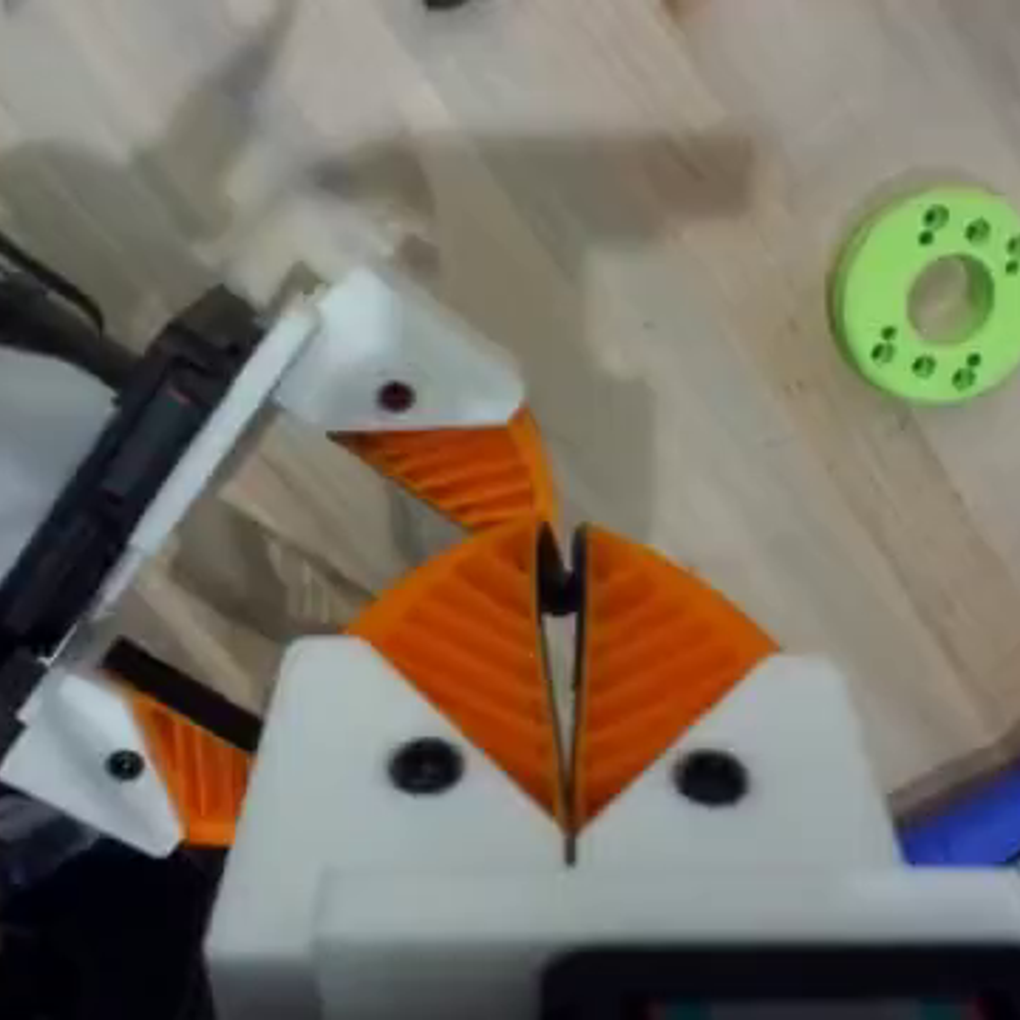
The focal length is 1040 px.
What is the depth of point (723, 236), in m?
0.429
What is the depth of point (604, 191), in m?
0.419
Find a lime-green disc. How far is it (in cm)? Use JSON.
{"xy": [956, 228], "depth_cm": 41.5}
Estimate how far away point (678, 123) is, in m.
0.414
